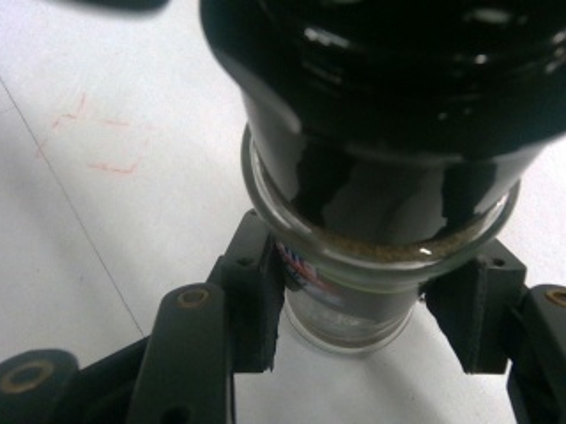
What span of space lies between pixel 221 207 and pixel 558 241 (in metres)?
0.122

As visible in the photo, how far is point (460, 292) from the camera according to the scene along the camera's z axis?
0.243ft

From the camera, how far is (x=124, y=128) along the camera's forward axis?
0.547ft

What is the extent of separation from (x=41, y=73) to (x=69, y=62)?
0.013 meters

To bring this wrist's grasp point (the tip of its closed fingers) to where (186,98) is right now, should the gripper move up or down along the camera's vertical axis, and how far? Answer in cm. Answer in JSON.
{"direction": "up", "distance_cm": 5.6}

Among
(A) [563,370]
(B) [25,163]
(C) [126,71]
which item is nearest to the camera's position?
(A) [563,370]

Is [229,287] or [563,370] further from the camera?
[229,287]

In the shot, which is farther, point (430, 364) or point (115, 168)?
point (115, 168)

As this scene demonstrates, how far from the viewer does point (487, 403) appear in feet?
0.348

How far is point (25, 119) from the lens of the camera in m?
0.173

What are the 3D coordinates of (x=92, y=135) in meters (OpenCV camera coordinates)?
(-0.078, -0.032, 0.166)

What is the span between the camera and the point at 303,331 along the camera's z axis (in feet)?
0.362

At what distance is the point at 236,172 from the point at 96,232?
2.13 inches

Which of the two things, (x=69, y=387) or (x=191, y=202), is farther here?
(x=191, y=202)

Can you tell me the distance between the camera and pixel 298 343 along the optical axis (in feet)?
0.376

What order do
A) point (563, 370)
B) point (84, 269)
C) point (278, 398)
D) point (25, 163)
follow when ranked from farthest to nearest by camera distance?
1. point (25, 163)
2. point (84, 269)
3. point (278, 398)
4. point (563, 370)

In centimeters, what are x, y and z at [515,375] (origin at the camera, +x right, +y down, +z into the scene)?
(4.1, 2.9, 6.4)

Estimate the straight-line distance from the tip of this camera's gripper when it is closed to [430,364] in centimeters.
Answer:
4.7

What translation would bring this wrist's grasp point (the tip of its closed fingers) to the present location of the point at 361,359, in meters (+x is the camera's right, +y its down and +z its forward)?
(0.004, 0.039, 0.004)

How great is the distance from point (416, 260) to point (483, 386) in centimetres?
8.7

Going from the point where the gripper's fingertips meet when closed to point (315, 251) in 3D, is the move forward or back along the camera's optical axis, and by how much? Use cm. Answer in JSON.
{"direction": "back", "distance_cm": 6.2}

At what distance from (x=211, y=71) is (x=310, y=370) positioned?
0.136 m

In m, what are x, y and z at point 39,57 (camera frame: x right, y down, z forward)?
(-0.113, -0.073, 0.191)

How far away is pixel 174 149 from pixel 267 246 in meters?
0.096

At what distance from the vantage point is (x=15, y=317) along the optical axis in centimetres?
13.1

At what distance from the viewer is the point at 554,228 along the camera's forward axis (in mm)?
130

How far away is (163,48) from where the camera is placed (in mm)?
189
